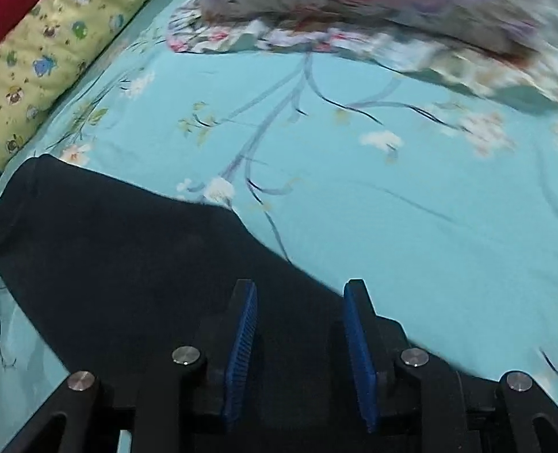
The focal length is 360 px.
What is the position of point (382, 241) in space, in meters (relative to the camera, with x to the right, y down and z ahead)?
(0.067, 0.010, 0.221)

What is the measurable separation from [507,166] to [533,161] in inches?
0.92

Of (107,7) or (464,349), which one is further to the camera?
(107,7)

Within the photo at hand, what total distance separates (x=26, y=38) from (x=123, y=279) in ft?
1.55

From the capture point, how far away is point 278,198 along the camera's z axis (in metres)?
0.26

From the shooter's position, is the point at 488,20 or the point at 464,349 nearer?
the point at 464,349

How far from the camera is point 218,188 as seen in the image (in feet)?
0.92

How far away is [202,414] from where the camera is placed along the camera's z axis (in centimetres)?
6.7

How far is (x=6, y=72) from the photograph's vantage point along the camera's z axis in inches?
15.63

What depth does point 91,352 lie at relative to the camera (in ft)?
0.72

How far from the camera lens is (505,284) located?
0.18 m

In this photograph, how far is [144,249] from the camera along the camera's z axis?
0.24 metres

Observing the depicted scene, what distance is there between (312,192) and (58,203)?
0.23 meters

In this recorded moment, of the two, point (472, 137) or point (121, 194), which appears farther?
point (121, 194)

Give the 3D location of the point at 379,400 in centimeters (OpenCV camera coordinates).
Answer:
(2.2, 3.9, 6.9)

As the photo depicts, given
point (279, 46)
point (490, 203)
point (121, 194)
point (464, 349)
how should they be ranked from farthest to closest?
point (279, 46), point (121, 194), point (490, 203), point (464, 349)

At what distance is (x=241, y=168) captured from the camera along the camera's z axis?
0.28m

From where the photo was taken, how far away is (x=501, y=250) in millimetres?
191

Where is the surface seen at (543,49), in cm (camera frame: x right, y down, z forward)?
(23.8, -15.5, 22.2)

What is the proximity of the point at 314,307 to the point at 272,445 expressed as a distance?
0.267 feet

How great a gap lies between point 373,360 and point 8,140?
0.58 meters

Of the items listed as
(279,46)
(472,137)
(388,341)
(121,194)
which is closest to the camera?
(388,341)

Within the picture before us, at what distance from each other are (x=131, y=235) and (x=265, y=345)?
0.14 metres
